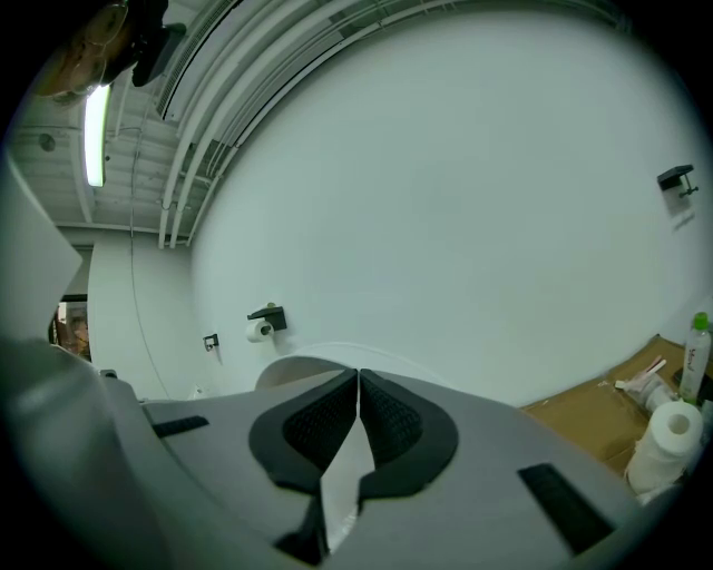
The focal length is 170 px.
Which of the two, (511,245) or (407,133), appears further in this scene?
(407,133)

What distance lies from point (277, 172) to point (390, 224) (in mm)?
702

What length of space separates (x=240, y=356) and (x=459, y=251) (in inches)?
51.62

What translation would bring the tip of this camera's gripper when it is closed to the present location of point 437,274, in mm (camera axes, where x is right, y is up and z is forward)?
(198, 81, 278)

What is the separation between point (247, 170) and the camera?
0.91 m

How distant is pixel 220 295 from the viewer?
1.09 meters

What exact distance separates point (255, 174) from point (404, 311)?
115.7 centimetres

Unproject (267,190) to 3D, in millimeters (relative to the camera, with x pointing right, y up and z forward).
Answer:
(-473, 497, 747)

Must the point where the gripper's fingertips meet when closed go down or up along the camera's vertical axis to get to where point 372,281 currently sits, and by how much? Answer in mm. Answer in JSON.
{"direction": "up", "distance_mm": 66}

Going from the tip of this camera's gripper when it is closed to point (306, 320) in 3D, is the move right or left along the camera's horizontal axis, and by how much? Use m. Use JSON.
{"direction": "left", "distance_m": 0.183}

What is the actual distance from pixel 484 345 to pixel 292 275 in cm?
66.1

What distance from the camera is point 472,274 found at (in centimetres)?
34.3

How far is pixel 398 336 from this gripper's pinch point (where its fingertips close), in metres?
0.36

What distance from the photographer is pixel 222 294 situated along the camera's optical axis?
3.487ft

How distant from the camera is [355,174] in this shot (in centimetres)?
49.1

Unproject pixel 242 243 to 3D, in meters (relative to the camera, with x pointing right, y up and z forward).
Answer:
(-0.698, 0.256, 0.877)

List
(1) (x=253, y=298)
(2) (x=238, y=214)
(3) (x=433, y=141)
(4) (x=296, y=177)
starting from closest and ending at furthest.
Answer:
(3) (x=433, y=141)
(4) (x=296, y=177)
(1) (x=253, y=298)
(2) (x=238, y=214)

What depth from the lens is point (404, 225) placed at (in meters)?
0.42

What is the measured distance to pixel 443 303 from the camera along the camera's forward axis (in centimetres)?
37.6

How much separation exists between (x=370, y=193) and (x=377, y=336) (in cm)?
42.5

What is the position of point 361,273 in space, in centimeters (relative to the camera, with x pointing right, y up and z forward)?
(0.9, 3.6, 48.6)

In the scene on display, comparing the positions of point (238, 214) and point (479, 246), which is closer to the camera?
point (479, 246)

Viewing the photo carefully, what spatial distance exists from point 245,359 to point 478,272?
123.6 cm

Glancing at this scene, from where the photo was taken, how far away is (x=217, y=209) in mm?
1203

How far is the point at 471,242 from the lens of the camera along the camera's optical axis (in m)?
0.34

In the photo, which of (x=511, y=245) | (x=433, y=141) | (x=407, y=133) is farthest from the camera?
(x=407, y=133)
